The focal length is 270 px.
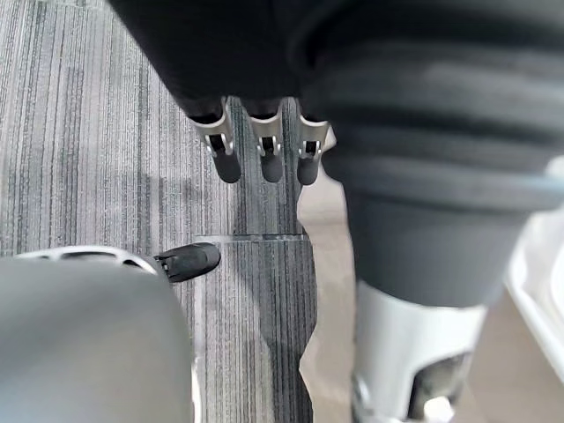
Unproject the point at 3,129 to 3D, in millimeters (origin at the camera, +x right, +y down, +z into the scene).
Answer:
(-475, -149, 434)

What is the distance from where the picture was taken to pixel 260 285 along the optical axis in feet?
1.780

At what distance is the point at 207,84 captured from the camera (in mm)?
75

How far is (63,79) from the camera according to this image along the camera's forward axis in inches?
18.40

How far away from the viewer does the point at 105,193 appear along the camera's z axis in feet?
1.554

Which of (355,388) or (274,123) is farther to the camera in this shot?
(274,123)

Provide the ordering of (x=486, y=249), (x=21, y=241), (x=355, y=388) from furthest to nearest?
(x=21, y=241), (x=355, y=388), (x=486, y=249)

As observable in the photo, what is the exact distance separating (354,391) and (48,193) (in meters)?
0.574

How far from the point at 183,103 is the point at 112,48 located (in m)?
0.570

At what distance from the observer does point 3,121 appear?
43.5cm

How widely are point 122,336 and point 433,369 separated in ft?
0.467

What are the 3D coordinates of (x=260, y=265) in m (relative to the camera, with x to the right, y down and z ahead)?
(-0.062, 0.095, 0.545)

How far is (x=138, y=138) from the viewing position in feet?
1.627

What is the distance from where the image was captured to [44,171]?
45.0cm

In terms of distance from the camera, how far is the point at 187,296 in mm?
499

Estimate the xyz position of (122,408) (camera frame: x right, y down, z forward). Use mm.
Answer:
(-71, 79, 112)

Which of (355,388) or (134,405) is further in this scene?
(134,405)

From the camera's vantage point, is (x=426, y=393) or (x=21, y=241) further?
(x=21, y=241)

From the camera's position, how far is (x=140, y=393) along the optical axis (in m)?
0.128

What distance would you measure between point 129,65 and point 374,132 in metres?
0.614

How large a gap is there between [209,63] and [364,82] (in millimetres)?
42

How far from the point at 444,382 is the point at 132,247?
524 millimetres

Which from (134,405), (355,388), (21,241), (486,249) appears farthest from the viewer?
(21,241)
